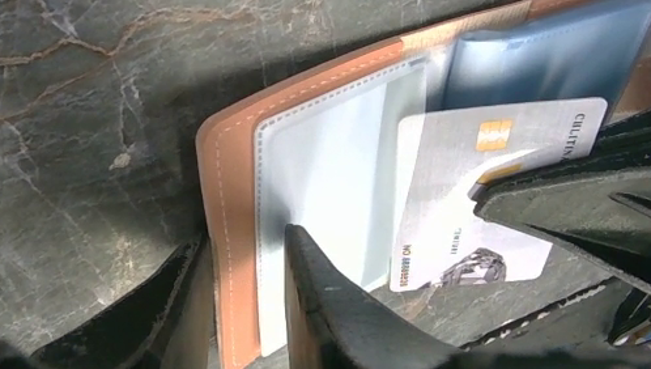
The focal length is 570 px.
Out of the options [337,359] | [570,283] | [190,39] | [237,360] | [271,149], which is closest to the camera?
[337,359]

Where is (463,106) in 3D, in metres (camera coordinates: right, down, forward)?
(0.038, -0.022, 0.163)

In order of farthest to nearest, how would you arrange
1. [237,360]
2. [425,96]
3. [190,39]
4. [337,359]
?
[237,360] → [425,96] → [190,39] → [337,359]

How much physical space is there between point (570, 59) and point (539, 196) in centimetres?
4.1

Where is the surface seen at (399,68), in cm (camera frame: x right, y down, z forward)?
(1.8, -2.9, 14.4)

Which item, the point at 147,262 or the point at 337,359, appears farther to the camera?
the point at 147,262

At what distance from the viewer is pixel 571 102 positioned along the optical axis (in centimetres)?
16.1

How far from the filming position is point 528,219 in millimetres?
181

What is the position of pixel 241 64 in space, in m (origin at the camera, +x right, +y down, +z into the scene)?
(-0.019, -0.026, 0.121)

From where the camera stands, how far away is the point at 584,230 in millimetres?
184

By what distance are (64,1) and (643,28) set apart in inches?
6.53

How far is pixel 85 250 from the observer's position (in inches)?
5.03

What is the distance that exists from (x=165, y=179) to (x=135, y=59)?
0.03m

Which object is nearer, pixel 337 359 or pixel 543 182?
pixel 337 359

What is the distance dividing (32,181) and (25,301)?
3.5cm

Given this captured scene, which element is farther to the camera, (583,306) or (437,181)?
(583,306)

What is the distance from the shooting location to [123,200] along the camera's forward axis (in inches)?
4.93

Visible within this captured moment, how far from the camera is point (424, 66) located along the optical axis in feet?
0.49

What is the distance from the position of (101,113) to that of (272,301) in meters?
0.08

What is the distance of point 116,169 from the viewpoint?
119mm

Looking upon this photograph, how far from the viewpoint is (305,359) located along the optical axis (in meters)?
0.09

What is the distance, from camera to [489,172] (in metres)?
0.18

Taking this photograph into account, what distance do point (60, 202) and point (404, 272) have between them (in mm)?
121
